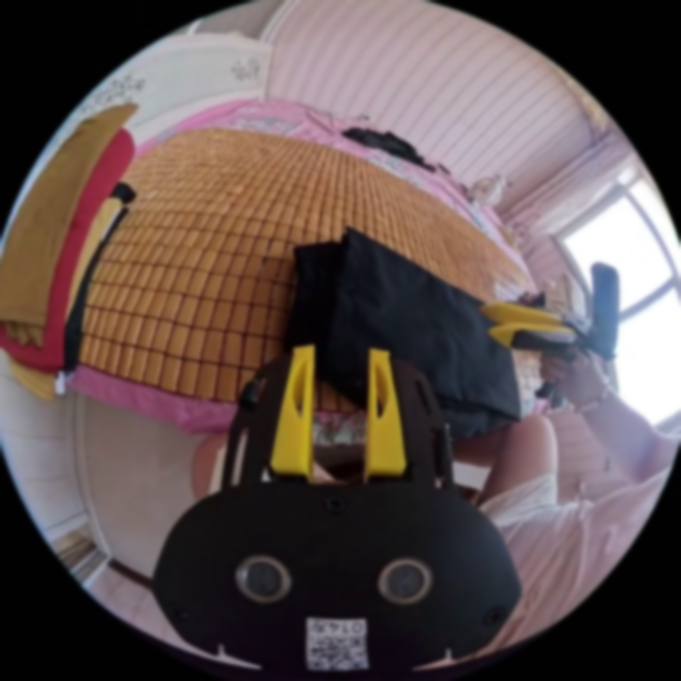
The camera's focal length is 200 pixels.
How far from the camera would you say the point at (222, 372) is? 0.259 m
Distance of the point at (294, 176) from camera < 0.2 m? No
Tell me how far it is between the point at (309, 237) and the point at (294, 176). 0.300 m
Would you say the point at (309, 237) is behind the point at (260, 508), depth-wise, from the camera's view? Yes
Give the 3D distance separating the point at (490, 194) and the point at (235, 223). 1.861 m
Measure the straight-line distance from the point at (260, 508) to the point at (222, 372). 0.265 m
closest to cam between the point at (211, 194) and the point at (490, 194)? The point at (211, 194)
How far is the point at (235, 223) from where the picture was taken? 0.340 m
